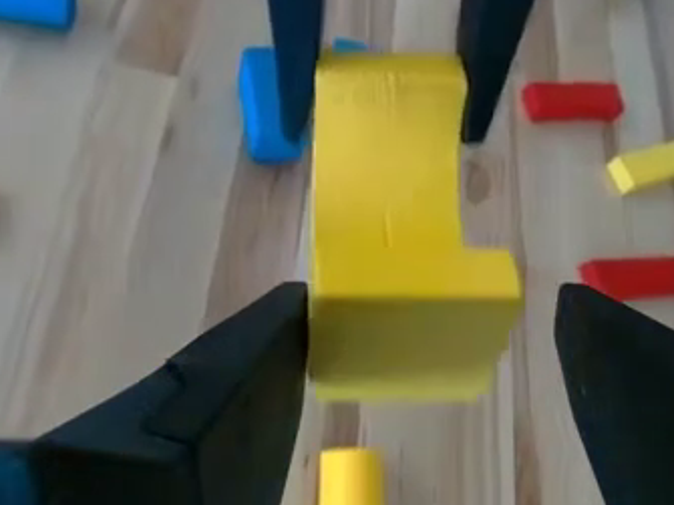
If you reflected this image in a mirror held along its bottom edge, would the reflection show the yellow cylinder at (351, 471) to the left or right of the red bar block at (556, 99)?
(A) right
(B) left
B
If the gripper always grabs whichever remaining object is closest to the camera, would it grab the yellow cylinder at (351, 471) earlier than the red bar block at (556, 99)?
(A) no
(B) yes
B
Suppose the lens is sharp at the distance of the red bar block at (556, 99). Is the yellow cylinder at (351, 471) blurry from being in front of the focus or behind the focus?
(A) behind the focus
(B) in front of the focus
B
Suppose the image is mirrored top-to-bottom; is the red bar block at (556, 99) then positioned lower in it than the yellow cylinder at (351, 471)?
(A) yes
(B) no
A
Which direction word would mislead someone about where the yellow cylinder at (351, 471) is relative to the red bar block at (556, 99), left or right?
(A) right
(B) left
A
